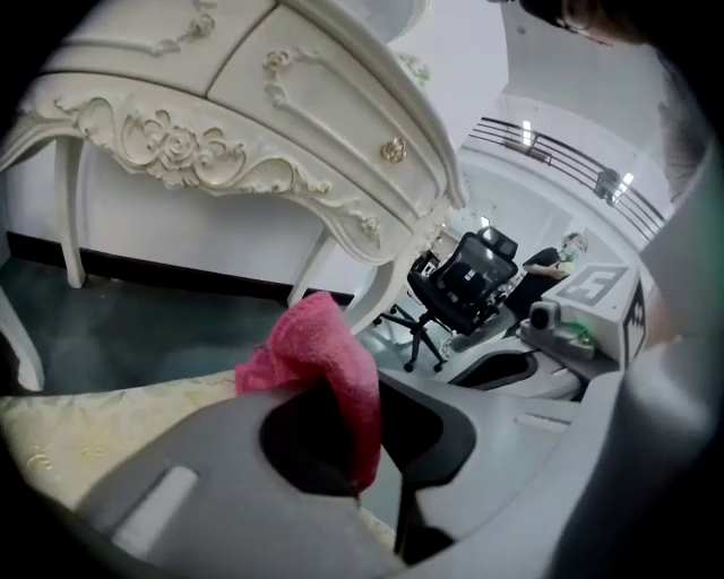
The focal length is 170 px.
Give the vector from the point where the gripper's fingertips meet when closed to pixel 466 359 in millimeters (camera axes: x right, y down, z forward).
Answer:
(87, 13, 23)

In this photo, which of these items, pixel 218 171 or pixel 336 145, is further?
pixel 336 145

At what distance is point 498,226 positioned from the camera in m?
3.997

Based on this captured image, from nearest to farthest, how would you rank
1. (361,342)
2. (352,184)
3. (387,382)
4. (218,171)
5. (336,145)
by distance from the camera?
(387,382)
(218,171)
(336,145)
(352,184)
(361,342)

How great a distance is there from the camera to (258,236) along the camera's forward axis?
59.4 centimetres

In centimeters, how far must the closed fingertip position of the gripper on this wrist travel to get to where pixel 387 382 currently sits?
1.9

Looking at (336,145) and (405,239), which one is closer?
(336,145)

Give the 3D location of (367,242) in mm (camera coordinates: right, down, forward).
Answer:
(9, -73, 282)

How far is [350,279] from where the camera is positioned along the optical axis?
1.070 m

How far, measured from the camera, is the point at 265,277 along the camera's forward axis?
28.60 inches

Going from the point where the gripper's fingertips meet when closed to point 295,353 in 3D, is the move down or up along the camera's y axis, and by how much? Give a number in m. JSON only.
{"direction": "up", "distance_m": 0.021}

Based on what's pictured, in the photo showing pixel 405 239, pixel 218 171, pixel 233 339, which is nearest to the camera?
pixel 218 171

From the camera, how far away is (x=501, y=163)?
209.4 centimetres

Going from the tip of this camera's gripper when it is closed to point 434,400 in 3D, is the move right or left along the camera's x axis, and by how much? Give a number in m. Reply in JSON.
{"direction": "right", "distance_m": 0.024}

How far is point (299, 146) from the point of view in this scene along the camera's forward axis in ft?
0.496

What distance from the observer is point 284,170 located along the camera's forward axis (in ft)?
0.517

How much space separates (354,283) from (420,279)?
0.456 metres

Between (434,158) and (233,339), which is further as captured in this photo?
(233,339)

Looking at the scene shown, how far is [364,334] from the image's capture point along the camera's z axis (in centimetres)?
108.9

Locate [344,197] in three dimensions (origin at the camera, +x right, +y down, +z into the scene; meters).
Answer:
(-0.023, -0.120, 0.214)

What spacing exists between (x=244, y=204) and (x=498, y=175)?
3709 millimetres

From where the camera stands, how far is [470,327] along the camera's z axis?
0.935 metres

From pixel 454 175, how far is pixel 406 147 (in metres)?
0.140

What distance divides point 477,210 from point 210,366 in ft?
20.140

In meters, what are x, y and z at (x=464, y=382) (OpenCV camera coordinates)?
(0.080, 0.076, 0.111)

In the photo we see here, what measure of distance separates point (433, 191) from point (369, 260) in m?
0.177

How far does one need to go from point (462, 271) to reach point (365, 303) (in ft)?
3.884
